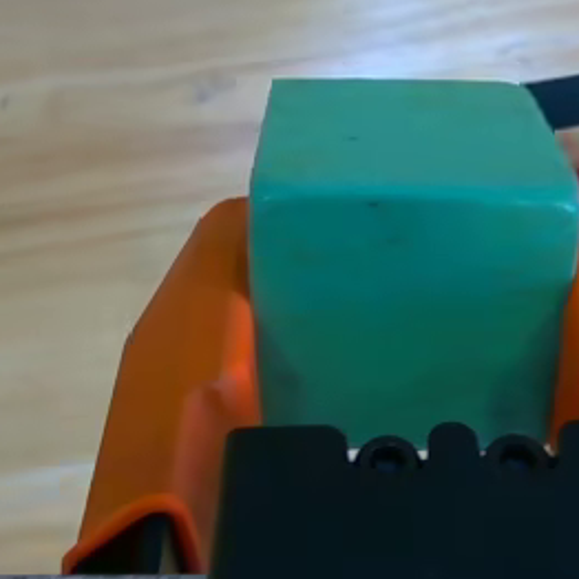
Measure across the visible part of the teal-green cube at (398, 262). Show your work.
Physical size ~ 4.1 cm
Edge pixels: (250, 262), (575, 262)
Size in pixels = 575 - 250 = 325 px
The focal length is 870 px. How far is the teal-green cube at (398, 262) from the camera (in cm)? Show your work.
Depth = focal length * physical size / size in pixels = 870 * 4.1 / 325 = 11.0 cm
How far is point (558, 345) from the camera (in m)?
0.116
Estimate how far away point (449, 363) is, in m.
0.116
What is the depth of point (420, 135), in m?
0.117
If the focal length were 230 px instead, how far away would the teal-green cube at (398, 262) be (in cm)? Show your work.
Depth = focal length * physical size / size in pixels = 230 * 4.1 / 325 = 2.9 cm
